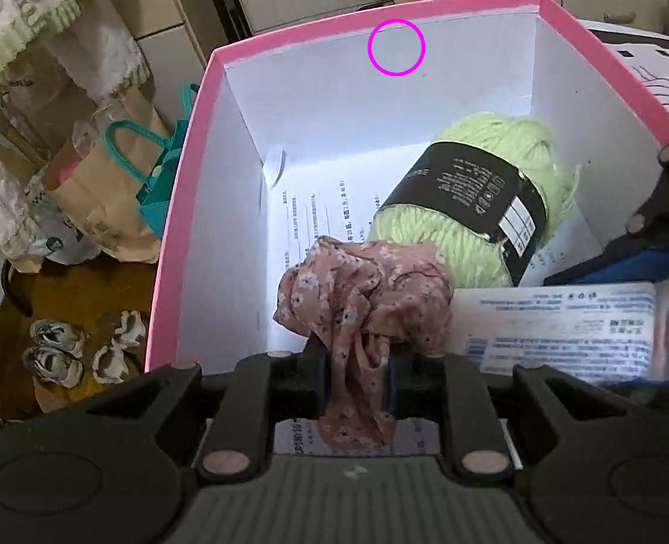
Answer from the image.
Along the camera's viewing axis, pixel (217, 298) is 18 cm out.
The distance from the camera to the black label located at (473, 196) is 18 cm.
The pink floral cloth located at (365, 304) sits 13 cm from the camera.
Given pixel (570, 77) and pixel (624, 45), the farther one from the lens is pixel (624, 45).
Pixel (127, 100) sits 91 cm from the camera.
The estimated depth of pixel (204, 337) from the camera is 16 cm.
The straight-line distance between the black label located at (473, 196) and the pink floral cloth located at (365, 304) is 8 cm.
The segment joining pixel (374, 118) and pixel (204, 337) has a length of 19 cm.
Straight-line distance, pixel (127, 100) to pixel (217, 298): 94 cm.
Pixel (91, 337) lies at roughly 109 cm from the camera.
